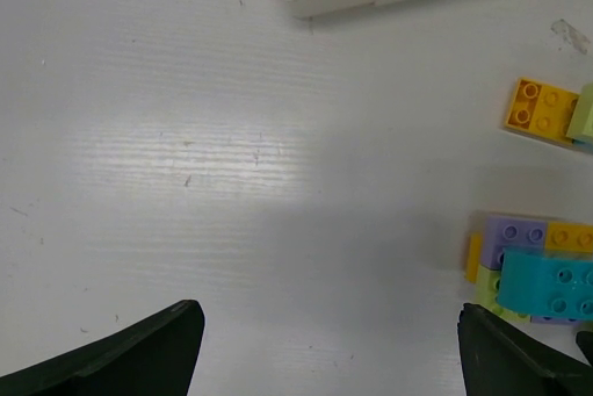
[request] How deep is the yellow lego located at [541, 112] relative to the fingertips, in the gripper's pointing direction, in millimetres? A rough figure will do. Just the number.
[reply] 182
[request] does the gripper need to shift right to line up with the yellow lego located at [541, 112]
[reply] yes
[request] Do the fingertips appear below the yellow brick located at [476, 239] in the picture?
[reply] yes
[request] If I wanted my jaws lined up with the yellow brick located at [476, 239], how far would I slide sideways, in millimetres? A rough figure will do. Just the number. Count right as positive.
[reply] 95
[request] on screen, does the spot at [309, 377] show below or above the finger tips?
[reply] below
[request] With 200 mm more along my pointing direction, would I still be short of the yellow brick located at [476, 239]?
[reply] no
